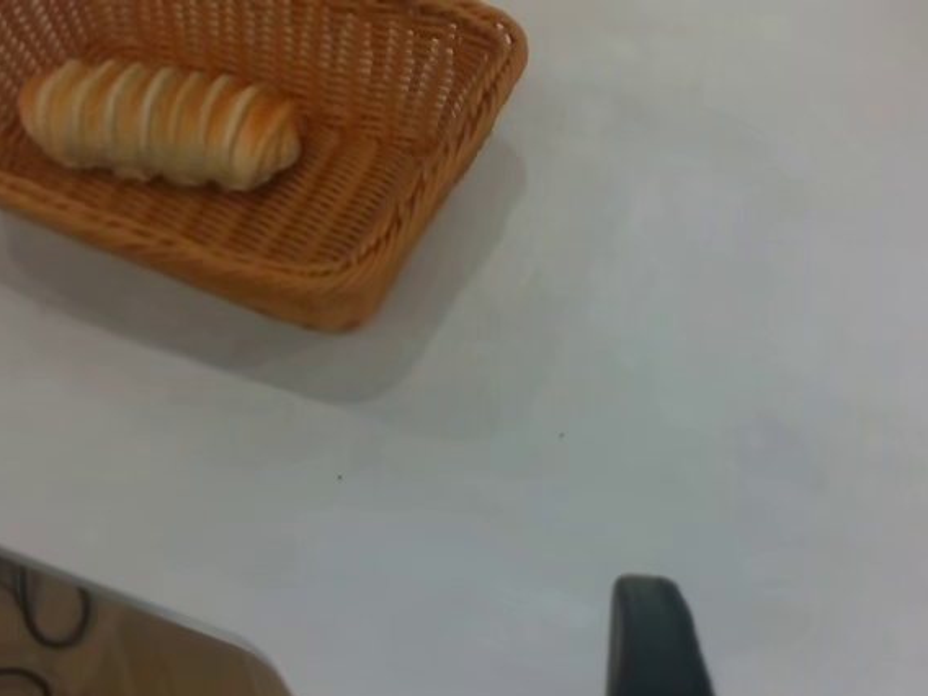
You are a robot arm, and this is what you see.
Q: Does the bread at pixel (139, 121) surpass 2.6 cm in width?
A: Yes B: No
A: A
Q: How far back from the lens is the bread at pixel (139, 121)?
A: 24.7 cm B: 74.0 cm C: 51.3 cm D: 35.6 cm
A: C
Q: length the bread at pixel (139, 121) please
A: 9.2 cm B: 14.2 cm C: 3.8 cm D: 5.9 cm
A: B
